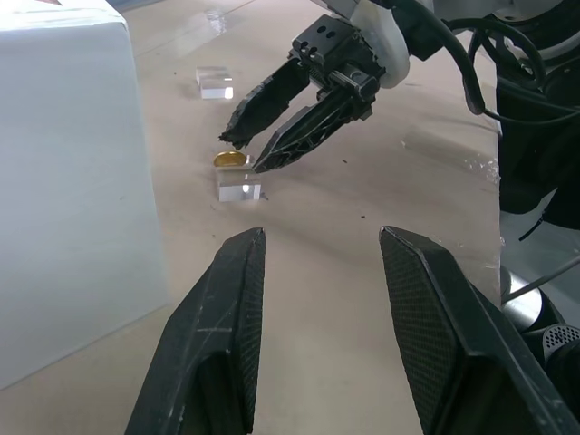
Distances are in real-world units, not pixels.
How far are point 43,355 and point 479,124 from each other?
408 millimetres

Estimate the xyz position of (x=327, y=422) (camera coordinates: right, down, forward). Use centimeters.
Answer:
(1.5, 8.7, 15.2)

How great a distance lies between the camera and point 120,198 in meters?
0.13

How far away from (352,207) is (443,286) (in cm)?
18.8

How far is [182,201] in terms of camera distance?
0.773 feet

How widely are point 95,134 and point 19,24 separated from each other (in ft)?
0.11

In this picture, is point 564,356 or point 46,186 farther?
point 564,356

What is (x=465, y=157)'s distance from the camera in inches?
12.90

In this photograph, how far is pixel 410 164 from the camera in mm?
304

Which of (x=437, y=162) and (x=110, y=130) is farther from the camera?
(x=437, y=162)

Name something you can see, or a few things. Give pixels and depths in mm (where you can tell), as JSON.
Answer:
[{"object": "clear block", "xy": [239, 188]}, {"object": "gold coin", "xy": [230, 159], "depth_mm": 247}]

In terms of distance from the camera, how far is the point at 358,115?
221mm

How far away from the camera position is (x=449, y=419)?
0.215ft

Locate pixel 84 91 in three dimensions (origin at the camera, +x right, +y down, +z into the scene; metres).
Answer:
(-0.056, -0.035, 0.096)

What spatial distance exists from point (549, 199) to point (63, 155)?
1162 mm

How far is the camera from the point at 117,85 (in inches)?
3.98

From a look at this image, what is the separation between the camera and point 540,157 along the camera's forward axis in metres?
0.85

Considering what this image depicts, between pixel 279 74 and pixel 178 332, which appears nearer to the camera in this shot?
pixel 178 332
